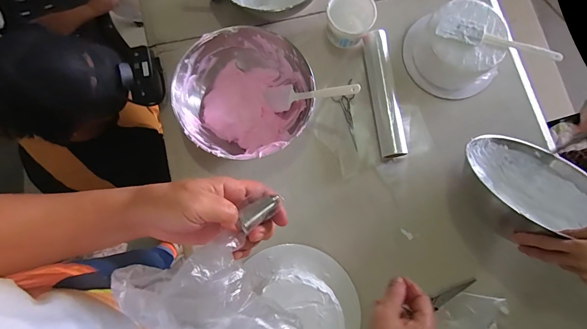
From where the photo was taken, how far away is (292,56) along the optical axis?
59.3cm

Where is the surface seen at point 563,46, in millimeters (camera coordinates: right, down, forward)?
(1280, -559, 1542)

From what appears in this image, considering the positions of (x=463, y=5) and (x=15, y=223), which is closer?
(x=15, y=223)

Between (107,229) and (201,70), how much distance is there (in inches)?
14.92

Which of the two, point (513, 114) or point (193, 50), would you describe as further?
point (513, 114)

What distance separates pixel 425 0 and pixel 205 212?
66.2cm

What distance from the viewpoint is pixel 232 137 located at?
61.2cm

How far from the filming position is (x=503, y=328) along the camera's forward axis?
0.579m

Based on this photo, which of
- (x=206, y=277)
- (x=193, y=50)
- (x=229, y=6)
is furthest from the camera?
(x=229, y=6)

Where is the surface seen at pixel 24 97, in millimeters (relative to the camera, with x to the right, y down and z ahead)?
(-428, -106, 510)

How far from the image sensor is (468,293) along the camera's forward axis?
59.4 cm

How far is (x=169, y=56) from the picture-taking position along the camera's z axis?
0.666m

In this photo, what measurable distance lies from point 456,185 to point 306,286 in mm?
359

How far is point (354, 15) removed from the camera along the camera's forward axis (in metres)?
0.642

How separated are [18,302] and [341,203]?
1.629 ft

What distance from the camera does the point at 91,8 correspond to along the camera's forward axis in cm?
100.9

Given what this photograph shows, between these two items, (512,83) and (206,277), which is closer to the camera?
(206,277)

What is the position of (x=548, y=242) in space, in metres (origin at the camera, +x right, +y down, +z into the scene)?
(0.352, 0.108, 0.448)

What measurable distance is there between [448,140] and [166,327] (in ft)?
1.948

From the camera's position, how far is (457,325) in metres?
0.571

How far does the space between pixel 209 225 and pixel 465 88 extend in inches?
23.33

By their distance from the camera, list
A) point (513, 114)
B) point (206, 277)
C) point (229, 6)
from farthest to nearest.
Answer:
point (229, 6), point (513, 114), point (206, 277)

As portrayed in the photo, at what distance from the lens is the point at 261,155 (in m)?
0.537
